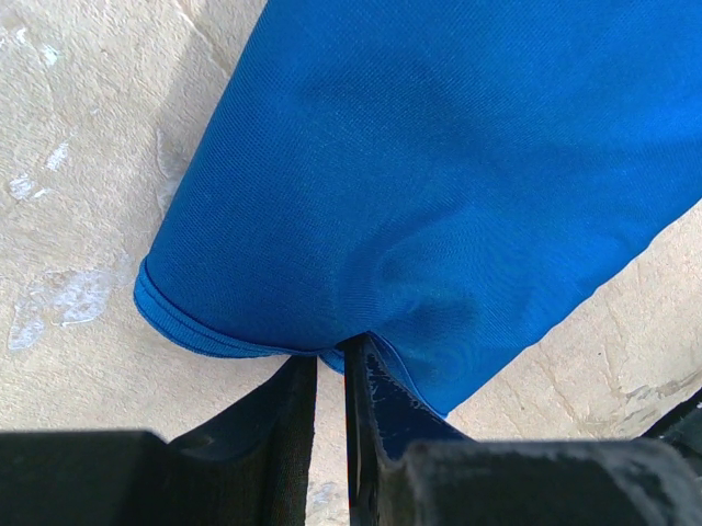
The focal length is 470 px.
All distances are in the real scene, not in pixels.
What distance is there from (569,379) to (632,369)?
0.107ft

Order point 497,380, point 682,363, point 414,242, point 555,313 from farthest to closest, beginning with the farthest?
point 682,363 > point 497,380 > point 555,313 > point 414,242

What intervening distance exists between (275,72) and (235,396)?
0.337 feet

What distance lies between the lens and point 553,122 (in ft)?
0.375

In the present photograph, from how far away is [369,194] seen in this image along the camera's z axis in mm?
111

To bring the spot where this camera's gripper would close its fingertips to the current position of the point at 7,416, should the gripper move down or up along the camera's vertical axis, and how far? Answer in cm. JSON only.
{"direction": "down", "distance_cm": 1.8}

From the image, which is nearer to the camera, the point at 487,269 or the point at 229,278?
the point at 229,278

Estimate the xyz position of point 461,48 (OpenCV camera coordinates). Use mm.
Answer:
(24, -46, 101)

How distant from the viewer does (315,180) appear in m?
0.106

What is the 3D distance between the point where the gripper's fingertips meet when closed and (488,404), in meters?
0.080

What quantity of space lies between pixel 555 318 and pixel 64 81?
0.475 feet

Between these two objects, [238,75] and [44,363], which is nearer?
[238,75]

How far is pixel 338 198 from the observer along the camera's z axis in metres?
0.109

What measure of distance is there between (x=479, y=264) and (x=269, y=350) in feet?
0.204

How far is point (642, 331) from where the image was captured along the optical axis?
0.189 metres

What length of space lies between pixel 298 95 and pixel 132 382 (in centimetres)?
9.9

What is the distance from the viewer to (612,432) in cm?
22.8

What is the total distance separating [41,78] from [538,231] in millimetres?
123

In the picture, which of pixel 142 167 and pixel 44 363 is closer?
pixel 142 167

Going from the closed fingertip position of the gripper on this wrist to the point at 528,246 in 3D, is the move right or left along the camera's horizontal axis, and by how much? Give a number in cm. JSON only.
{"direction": "right", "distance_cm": 5.5}

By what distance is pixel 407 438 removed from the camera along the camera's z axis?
3.00 inches

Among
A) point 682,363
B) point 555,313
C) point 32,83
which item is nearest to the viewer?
point 32,83

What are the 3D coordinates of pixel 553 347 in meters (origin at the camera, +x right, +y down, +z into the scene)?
(0.079, 0.033, 0.180)

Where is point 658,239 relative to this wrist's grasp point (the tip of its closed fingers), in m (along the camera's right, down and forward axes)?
(0.112, -0.035, 0.014)

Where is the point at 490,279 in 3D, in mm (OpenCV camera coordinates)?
(40, 5, 135)

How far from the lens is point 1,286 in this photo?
11.5 cm

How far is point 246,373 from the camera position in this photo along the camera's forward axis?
149 millimetres
